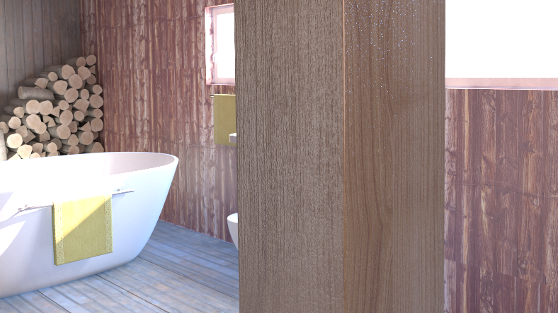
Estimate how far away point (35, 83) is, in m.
5.95
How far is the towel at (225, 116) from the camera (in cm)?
441.9
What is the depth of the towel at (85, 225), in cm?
361.4
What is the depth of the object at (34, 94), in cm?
581.2
